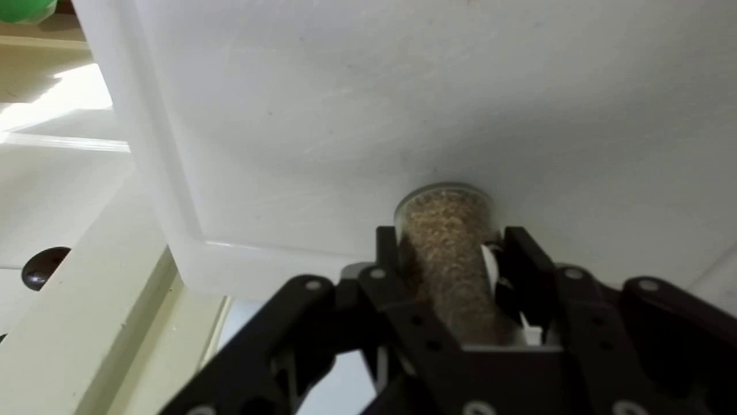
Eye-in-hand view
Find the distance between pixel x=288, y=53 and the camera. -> about 136 mm
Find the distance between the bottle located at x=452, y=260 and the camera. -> about 139 mm
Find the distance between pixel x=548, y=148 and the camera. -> about 155 mm
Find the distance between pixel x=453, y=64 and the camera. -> about 135 mm
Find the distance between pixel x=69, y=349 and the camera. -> about 342 mm
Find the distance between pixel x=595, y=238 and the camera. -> about 188 mm
